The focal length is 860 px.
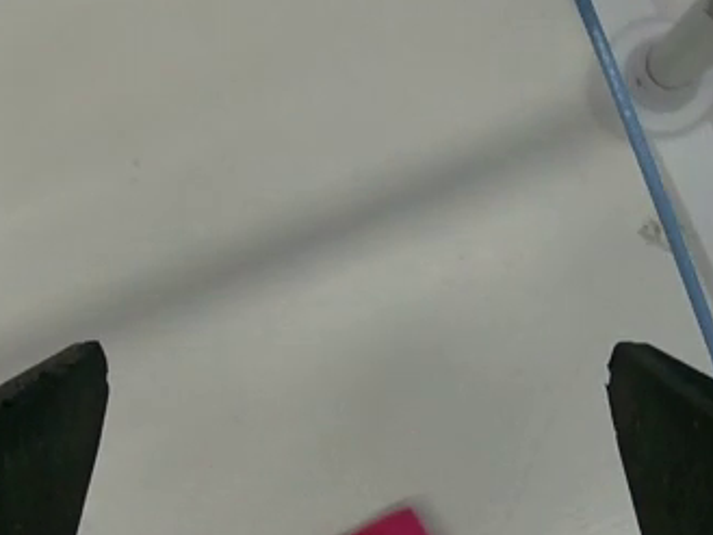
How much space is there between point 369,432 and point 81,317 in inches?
6.07

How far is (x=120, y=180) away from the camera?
1.414 ft

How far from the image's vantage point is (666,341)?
16.42 inches

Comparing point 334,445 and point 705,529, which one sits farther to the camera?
point 334,445

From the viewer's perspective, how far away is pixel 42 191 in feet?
1.42

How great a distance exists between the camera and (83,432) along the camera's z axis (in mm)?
139

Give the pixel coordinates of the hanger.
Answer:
(601, 55)

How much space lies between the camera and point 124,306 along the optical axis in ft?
1.40

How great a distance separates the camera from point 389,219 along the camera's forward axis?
1.395 feet

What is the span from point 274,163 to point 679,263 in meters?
0.21

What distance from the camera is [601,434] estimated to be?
1.361ft

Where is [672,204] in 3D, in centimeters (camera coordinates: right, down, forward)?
(15.6, -3.1, 41.8)

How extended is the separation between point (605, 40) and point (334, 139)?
0.14m

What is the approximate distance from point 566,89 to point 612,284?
0.10 m

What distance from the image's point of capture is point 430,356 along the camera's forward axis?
420mm

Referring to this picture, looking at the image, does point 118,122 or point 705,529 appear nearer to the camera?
point 705,529

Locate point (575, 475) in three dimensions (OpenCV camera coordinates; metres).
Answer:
(0.106, 0.100, 0.414)
